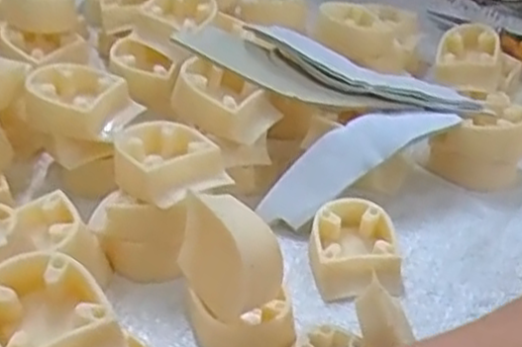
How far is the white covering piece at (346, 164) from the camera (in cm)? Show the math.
Endpoints: (265, 222), (431, 112)
True size ≈ 12.0 cm
Size in the image = √((431 - 265)² + (222 - 112)²) = 199 px
Focal length ≈ 750 px
Distance = focal length × true size / size in the image = 750 × 12.0 / 199 = 45.2 cm
